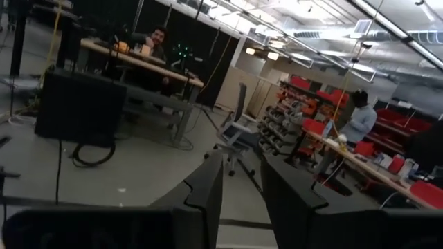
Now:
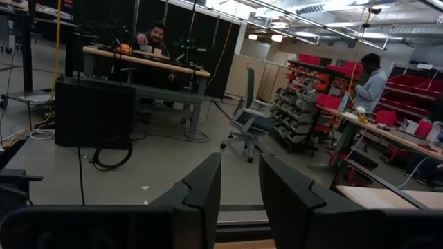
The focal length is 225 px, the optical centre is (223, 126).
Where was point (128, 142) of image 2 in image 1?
[112, 141]
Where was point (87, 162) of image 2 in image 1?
[66, 156]
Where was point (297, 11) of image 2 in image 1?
[295, 34]
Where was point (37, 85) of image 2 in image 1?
[25, 69]
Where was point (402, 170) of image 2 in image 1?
[374, 200]
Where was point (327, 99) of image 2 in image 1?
[313, 123]
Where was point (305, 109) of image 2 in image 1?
[291, 130]
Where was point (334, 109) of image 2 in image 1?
[318, 134]
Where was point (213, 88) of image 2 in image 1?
[205, 96]
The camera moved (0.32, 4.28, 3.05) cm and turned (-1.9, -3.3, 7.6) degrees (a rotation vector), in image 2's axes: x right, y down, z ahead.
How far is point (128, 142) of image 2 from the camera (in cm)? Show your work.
Match in image 1: (112, 141)
Lens distortion: small
Corrected for the turn = (112, 141) rotated by (1.9, 3.3, -7.6) degrees = (130, 147)
Disparity in y = 147 - 142 = 5 px, too small to triangulate
Depth by eye: about 207.0 cm
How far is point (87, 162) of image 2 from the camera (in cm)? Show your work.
Match in image 1: (66, 156)
Lens distortion: small
Corrected for the turn = (66, 156) rotated by (1.9, 3.3, -7.6) degrees = (90, 166)
Disparity in y = 166 - 162 = 4 px, too small to triangulate
Depth by eye: about 180.2 cm
